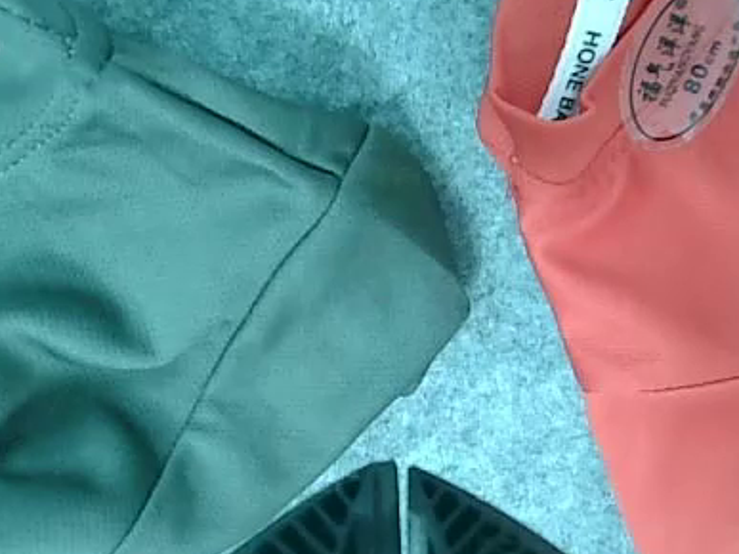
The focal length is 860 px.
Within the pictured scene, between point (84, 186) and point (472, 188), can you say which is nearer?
point (84, 186)

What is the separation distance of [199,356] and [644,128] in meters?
0.108

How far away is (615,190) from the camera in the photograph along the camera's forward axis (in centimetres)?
18.7

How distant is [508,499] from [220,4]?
0.458ft

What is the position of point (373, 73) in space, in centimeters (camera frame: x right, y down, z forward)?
(0.1, -4.6, 19.9)

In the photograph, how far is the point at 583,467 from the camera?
220 mm

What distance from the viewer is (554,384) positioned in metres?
0.215

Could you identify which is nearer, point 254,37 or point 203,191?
point 203,191

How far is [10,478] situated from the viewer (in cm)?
18.0

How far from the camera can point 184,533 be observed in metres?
0.189

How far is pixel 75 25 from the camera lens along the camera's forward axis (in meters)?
0.173

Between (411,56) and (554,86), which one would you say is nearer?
(554,86)

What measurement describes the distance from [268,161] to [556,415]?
10.0cm

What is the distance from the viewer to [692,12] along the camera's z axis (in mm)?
173

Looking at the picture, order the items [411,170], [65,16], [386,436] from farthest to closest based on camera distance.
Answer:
[386,436] > [411,170] > [65,16]

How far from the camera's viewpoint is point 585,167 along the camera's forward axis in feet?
0.593

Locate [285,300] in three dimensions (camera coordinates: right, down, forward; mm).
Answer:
(-18, 5, 184)

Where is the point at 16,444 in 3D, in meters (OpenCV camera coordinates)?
(-0.074, 0.035, 0.188)

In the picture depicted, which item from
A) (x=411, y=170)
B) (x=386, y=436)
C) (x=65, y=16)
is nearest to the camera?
(x=65, y=16)

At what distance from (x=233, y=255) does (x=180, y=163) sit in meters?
0.021

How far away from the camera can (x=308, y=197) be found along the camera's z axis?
0.173 meters

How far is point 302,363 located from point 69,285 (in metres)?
0.051

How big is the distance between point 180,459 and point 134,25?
9.7 cm
